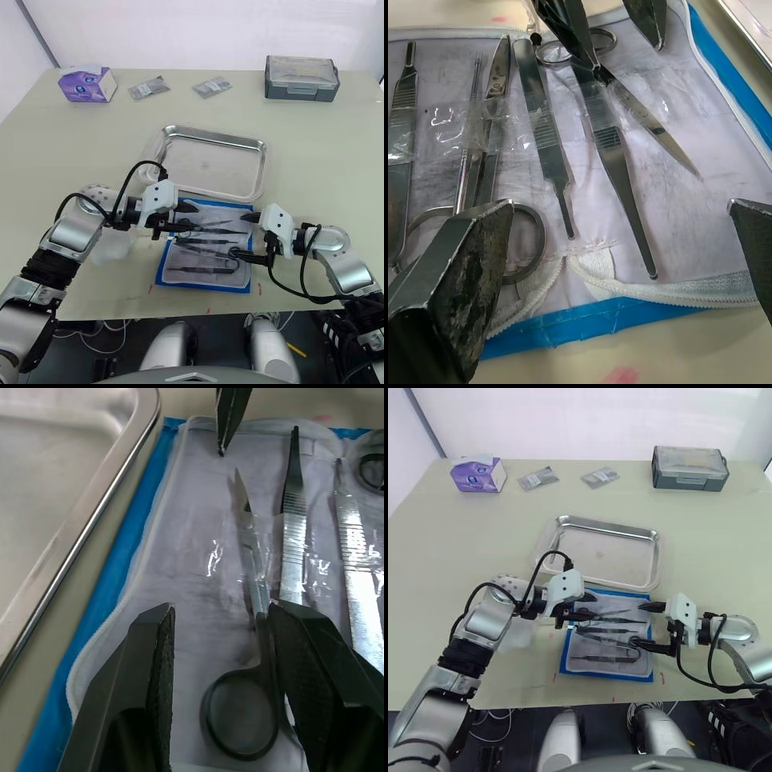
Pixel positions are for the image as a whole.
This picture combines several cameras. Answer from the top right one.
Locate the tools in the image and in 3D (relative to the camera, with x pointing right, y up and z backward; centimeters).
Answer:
(545, 128), at (-1.4, 2.5, -12.4)

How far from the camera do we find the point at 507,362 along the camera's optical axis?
8.0cm

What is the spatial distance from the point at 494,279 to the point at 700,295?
5.6 centimetres

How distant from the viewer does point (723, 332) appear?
0.081 m

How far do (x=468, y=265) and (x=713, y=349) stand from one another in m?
0.064

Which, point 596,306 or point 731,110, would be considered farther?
point 731,110

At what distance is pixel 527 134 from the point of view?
0.403 feet

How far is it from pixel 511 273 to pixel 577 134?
0.187 ft

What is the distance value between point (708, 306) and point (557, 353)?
4.2cm

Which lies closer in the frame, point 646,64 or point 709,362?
point 709,362

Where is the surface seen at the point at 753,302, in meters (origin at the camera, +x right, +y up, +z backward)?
(0.048, -0.030, -0.084)

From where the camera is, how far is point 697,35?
0.154 meters

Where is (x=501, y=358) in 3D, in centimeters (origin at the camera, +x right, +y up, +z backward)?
(-2.0, -4.2, -8.0)

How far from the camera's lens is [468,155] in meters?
0.119

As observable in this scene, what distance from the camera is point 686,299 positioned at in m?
0.086

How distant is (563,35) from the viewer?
5.61 inches

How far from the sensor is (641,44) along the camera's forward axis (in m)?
0.153
